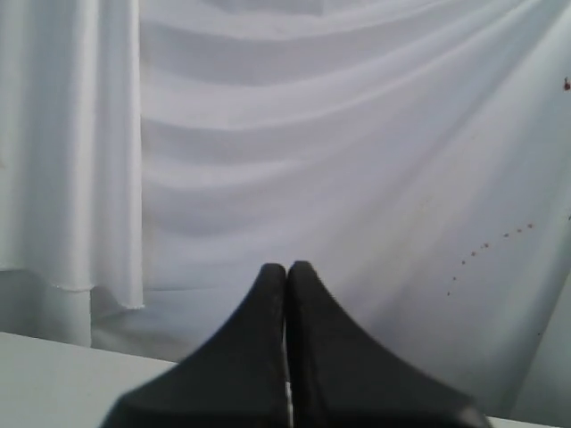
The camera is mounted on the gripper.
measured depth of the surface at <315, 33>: 29.5in
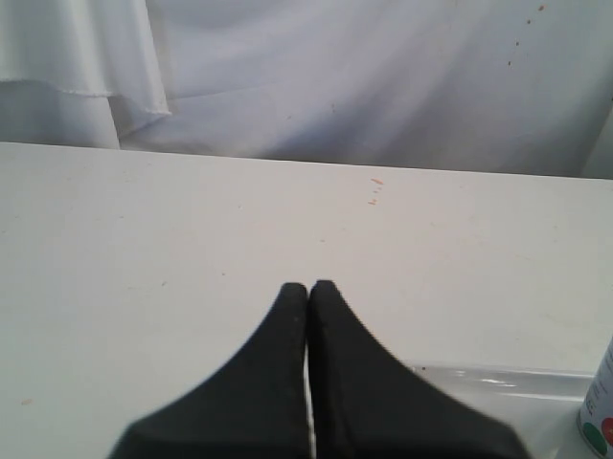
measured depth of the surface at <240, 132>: 33.6in
